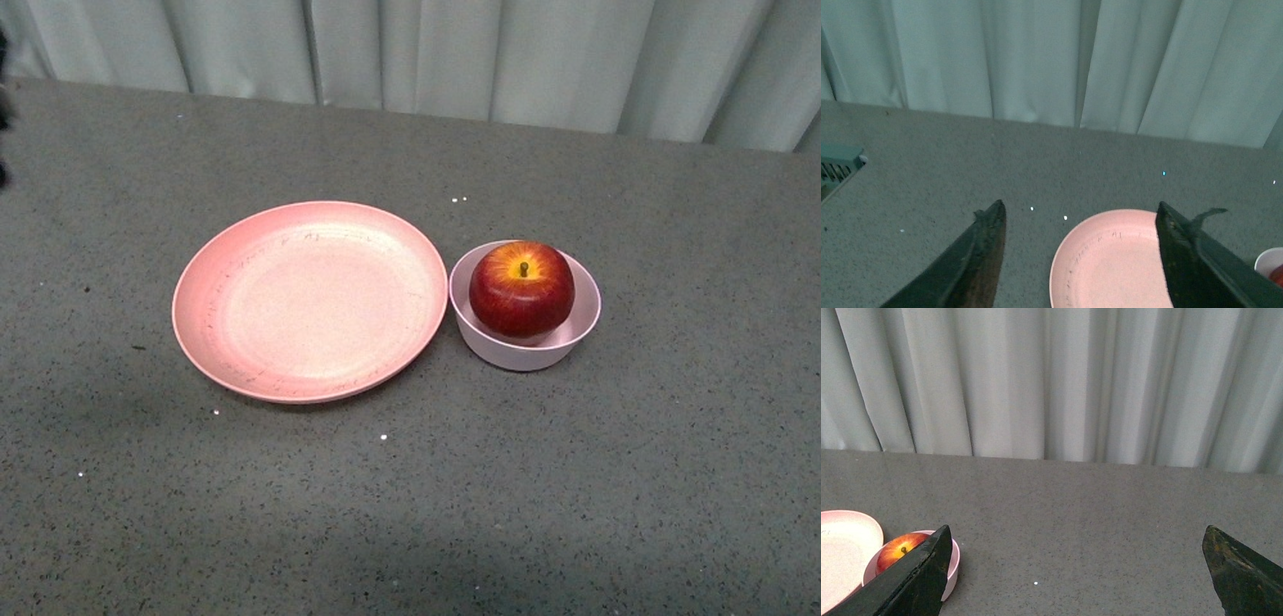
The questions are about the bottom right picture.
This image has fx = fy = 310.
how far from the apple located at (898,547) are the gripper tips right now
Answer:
14.5 in
